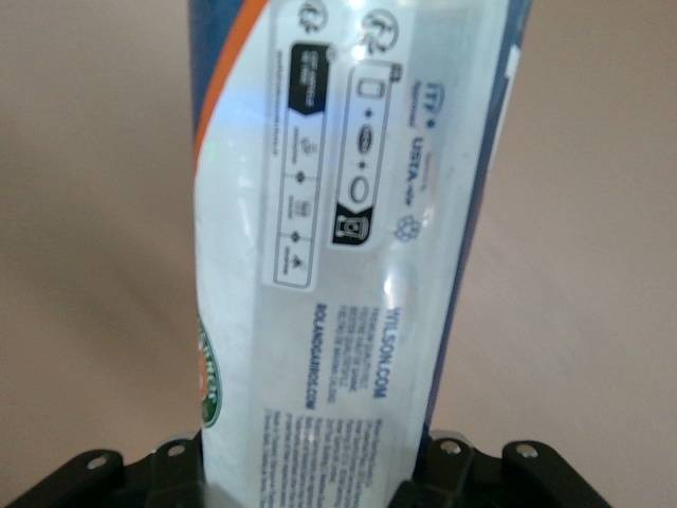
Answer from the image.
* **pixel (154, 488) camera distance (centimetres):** 9.1
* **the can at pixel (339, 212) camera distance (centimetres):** 7.8
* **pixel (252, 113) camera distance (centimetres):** 7.4
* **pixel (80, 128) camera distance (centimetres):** 32.8
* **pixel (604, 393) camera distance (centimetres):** 30.2
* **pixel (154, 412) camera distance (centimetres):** 34.9
